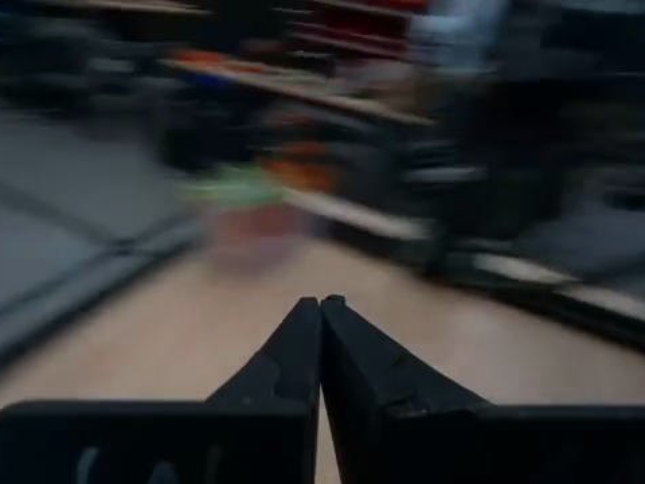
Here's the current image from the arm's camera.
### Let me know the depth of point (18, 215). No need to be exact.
2.2 meters

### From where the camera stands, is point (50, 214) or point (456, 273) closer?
point (456, 273)

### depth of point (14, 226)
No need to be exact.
2.1 meters

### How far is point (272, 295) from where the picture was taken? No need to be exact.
0.6 meters

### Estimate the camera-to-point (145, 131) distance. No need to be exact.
3.4 meters

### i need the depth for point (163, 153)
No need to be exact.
3.1 meters

